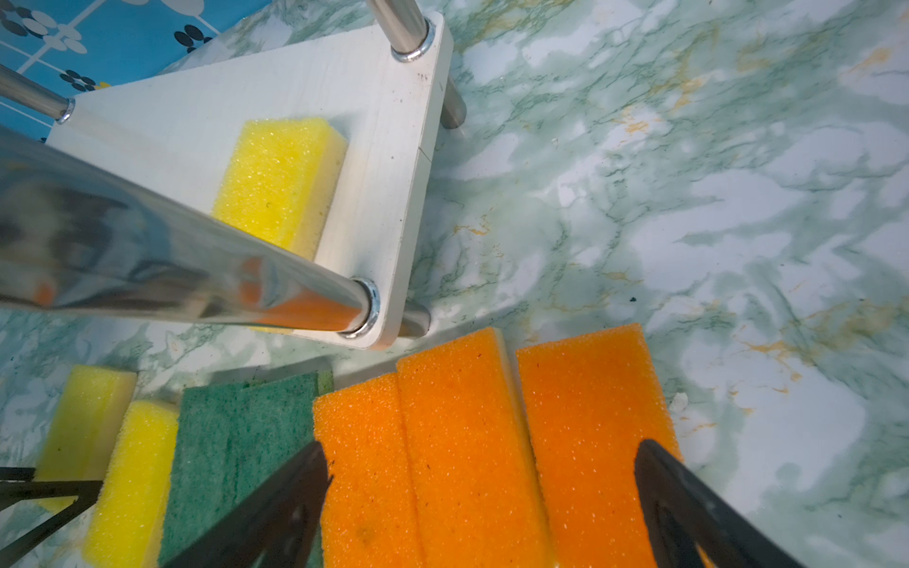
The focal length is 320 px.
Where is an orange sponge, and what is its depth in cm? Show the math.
Position in the image: (594, 401)
Edge pixels: (538, 468), (675, 438)
Size in the image = √((675 - 538)² + (468 - 438)²) = 140 px
Real size ≈ 6.6 cm
Depth = focal length · real size / size in the image = 320 · 6.6 / 140 = 15.1 cm
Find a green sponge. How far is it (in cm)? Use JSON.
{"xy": [244, 429], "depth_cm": 23.3}
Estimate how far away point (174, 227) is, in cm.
8.8
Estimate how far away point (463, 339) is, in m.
0.19
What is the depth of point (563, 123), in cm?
22.6
